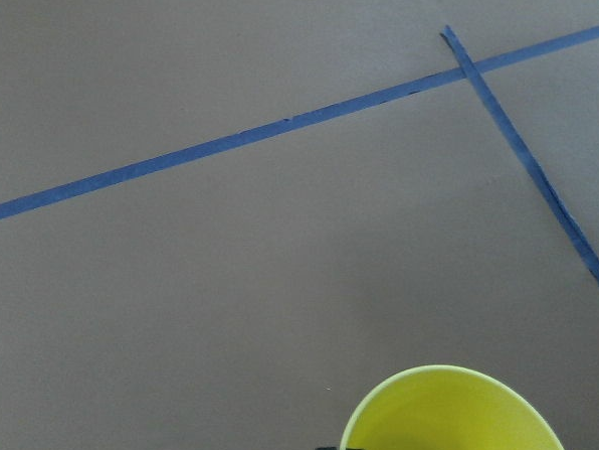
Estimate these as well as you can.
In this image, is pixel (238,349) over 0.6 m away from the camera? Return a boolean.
False
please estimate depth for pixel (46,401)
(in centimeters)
23.4 cm.
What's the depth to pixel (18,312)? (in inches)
9.9 in.
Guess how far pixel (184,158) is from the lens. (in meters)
0.289 m.
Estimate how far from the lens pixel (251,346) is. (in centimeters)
24.8 cm.
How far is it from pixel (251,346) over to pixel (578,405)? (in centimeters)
17.5 cm.
